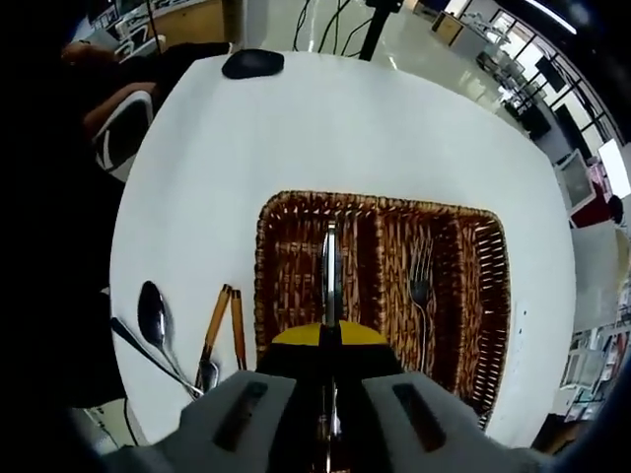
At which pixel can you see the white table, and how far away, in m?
[197,148], 0.198 m

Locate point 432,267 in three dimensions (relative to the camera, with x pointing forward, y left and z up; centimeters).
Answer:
(19.6, -11.0, -3.9)

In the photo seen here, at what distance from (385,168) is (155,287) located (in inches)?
11.11

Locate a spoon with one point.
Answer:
(153, 320)

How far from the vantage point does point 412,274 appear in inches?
7.60

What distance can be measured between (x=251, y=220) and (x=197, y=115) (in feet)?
0.589

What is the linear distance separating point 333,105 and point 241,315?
271mm

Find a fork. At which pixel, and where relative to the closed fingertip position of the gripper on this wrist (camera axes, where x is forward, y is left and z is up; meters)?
(421, 295), offset (0.061, -0.084, -0.011)

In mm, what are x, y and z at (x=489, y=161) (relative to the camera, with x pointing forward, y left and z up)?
(286, -304, 129)

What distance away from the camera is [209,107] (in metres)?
0.216

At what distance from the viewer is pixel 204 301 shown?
0.524 feet

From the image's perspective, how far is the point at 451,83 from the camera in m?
1.850

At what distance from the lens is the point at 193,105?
0.214m

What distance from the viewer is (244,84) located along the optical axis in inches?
9.30

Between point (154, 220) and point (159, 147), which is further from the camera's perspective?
point (159, 147)

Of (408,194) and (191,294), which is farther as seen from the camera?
(408,194)

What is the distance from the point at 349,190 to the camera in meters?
0.213

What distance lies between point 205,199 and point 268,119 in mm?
122

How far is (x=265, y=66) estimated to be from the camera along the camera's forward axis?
23.5cm

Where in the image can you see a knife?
[329,265]

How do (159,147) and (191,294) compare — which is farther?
(159,147)

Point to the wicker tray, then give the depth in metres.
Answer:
(493, 295), 0.181 metres
